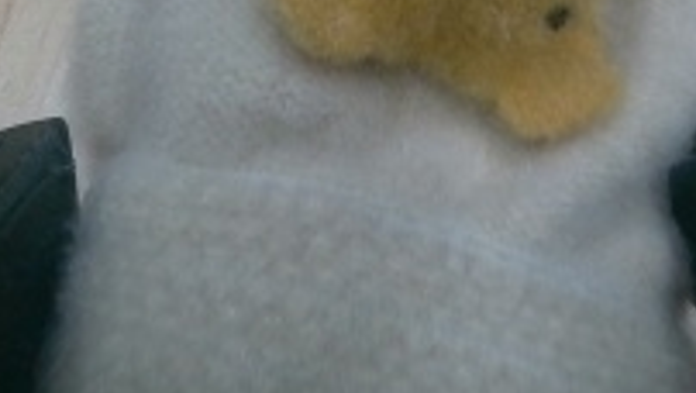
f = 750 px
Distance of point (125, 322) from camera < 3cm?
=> no
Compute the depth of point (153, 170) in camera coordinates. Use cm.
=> approx. 9.2cm
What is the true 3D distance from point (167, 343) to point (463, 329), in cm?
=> approx. 3.2cm
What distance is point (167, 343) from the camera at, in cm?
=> approx. 8.1cm
